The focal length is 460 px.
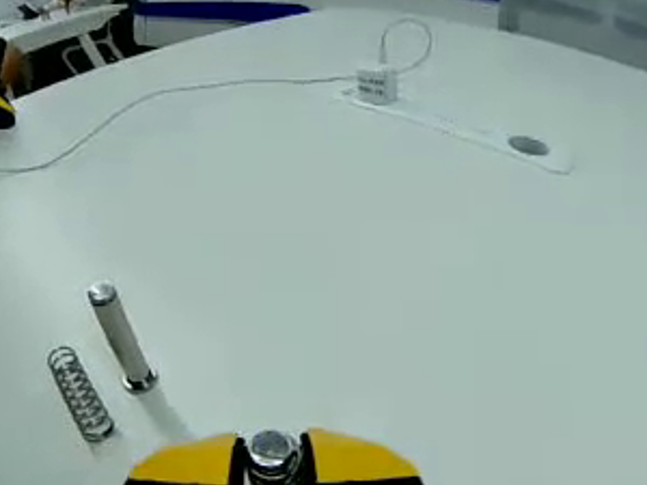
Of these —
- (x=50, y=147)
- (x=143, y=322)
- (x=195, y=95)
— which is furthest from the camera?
(x=195, y=95)

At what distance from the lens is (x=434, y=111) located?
0.45m

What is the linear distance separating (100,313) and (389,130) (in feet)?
1.05

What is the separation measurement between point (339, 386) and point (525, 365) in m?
0.09

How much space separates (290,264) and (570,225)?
195 mm

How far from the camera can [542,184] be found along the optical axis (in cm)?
32.8

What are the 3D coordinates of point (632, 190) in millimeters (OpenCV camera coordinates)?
(266, -40, 322)

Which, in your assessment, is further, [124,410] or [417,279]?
[417,279]

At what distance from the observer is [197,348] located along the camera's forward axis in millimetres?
209

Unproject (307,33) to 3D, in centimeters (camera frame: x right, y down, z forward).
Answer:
(-2.5, -40.0, 80.6)

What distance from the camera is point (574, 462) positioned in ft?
0.50

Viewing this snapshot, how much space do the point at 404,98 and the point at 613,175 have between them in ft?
0.79

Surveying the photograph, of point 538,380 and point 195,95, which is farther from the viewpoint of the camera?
point 195,95

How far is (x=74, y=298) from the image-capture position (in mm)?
235

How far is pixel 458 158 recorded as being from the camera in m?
0.36

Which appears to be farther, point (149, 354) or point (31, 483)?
point (149, 354)

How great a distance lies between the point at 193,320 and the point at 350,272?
8.9 centimetres

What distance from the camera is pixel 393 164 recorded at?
0.35 metres

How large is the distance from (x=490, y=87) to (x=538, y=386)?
44.0 centimetres

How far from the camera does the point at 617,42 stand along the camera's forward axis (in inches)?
29.88

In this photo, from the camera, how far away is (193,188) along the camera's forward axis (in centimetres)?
33.2

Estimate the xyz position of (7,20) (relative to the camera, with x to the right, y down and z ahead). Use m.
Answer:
(-2.519, -1.797, 2.696)

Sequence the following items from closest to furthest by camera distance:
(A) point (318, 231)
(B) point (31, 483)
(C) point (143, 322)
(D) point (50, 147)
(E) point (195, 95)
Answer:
(B) point (31, 483) → (C) point (143, 322) → (A) point (318, 231) → (D) point (50, 147) → (E) point (195, 95)
